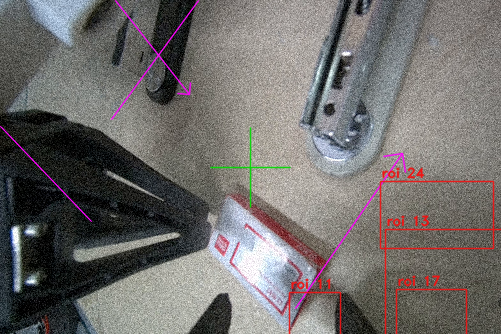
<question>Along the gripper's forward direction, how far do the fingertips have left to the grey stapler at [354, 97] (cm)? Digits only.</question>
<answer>2.6</answer>
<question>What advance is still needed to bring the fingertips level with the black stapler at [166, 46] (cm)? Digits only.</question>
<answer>14.0</answer>
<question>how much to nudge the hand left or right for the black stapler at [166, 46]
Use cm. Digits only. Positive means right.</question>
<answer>-9.1</answer>
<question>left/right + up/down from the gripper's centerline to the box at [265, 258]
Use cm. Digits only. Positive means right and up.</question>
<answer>[-0.8, 0.1]</answer>
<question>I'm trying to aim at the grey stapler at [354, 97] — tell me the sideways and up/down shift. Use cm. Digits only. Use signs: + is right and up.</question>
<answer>[2.9, 7.9]</answer>
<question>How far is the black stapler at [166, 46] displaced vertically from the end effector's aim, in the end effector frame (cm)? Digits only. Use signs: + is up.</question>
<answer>10.3</answer>
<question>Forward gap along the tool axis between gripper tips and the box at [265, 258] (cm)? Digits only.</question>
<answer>2.8</answer>
